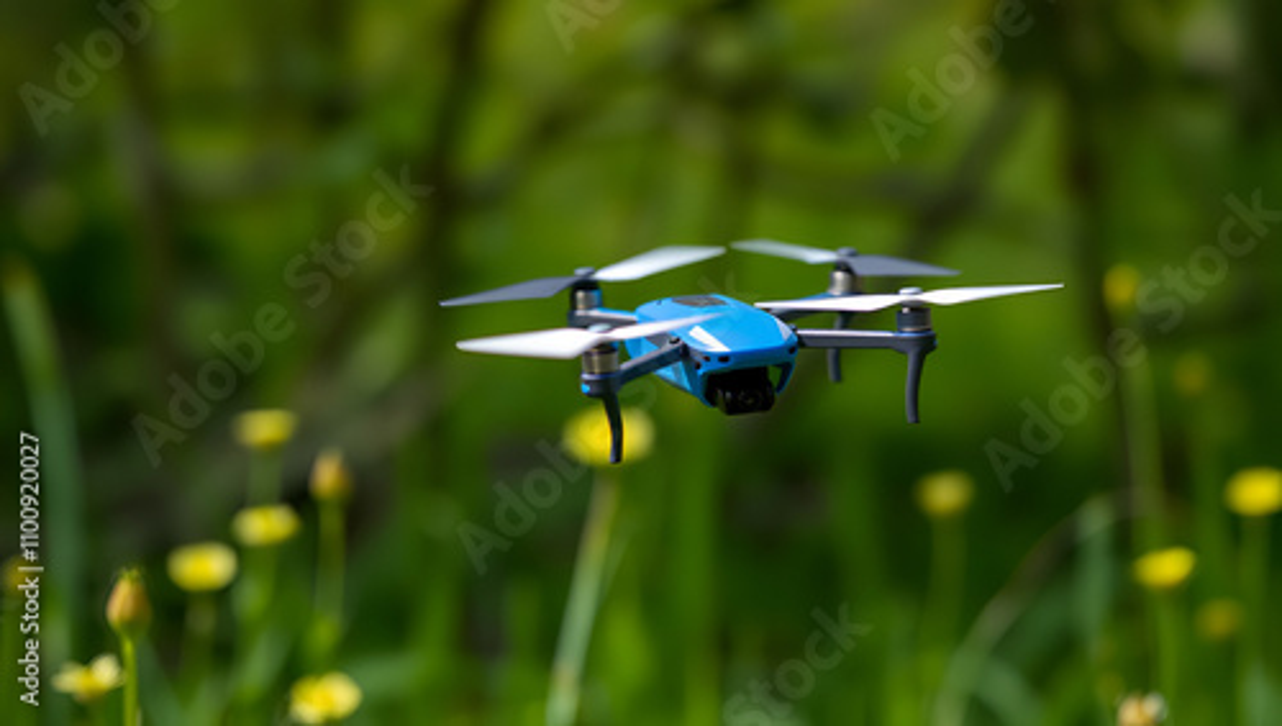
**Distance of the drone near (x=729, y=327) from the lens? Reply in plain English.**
Estimated at 110.0 centimeters.

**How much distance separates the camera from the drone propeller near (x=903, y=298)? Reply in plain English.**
Around 112.7 centimeters.

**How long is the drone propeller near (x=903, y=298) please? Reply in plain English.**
16.9 centimeters or so.

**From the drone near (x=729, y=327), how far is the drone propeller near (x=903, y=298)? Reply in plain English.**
Somewhere around 10.2 centimeters.

